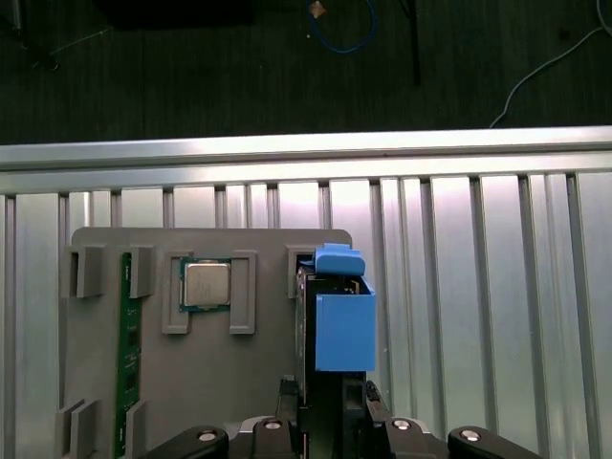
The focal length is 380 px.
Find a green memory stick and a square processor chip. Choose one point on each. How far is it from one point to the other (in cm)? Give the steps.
Green memory stick: pixel (125, 355), depth: about 25.2 cm
Square processor chip: pixel (207, 284), depth: about 26.7 cm
Gap across the image: about 6.9 cm
Depth gap = 26.7 - 25.2 = 1.5 cm
Total distance = sqrt(gap across the image^2 + depth gap^2) = sqrt(6.9^2 + 1.5^2) = 7.1 cm
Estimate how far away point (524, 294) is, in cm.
29.2
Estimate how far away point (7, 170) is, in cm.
28.3
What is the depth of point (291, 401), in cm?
13.2
